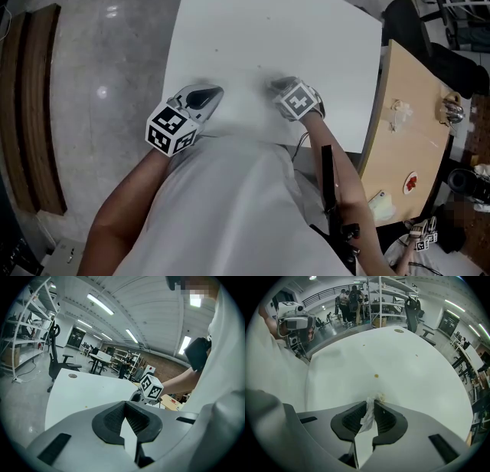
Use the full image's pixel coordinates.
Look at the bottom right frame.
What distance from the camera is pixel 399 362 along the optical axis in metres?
0.16

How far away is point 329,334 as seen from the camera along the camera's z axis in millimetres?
1706

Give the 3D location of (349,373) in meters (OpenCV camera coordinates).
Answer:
(-0.055, 0.001, 0.154)

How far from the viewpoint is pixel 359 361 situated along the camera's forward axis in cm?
17.2

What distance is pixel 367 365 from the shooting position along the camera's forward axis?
6.43 inches

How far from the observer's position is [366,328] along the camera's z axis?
1902 mm

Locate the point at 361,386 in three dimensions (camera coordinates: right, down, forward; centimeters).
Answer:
(-2.1, 3.1, 13.3)

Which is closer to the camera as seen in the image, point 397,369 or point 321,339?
point 397,369

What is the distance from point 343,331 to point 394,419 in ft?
7.63

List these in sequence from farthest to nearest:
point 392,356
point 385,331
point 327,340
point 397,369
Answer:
point 327,340
point 385,331
point 392,356
point 397,369

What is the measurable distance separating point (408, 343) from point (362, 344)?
0.20 metres

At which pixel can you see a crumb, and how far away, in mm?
(376,375), 144 mm

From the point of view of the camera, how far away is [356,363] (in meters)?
0.17

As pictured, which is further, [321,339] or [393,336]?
[321,339]

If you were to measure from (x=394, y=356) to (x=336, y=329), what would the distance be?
2865 mm

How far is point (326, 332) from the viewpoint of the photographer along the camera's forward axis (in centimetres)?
192.9

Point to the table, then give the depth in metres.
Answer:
[421, 387], 0.117 metres

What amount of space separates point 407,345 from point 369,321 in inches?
104.07

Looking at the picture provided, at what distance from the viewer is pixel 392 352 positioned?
0.18 metres
